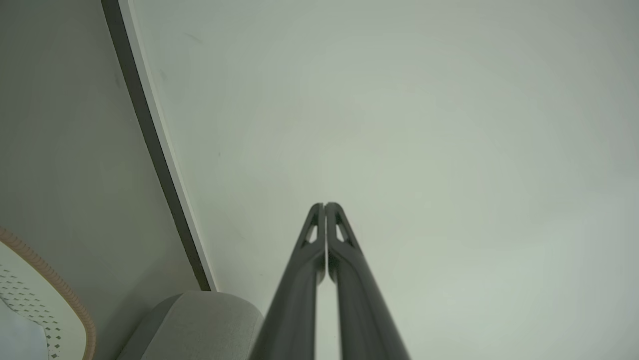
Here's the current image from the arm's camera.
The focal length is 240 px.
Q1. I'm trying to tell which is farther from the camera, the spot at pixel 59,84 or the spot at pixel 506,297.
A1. the spot at pixel 506,297

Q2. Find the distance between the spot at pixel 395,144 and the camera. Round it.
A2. 63 cm

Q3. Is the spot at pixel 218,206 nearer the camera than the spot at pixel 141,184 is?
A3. no

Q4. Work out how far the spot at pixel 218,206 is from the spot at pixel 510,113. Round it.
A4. 83 cm

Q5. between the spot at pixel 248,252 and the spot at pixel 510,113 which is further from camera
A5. the spot at pixel 248,252

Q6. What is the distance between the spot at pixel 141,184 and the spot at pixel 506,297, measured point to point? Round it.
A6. 130 cm

